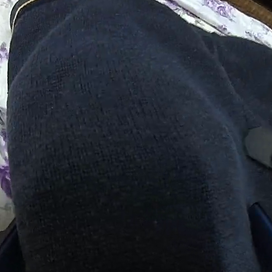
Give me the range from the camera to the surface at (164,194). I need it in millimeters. The camera is 76 millimeters from the surface at (164,194).
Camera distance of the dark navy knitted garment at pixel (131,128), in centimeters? Its depth is about 8.1 centimeters.
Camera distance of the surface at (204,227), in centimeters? Approximately 7.6 centimeters.
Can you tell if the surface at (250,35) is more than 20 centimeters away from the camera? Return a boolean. true
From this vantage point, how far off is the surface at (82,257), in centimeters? About 6.9 centimeters from the camera.
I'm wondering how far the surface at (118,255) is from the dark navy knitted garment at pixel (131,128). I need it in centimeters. Around 3.9 centimeters, point to point.
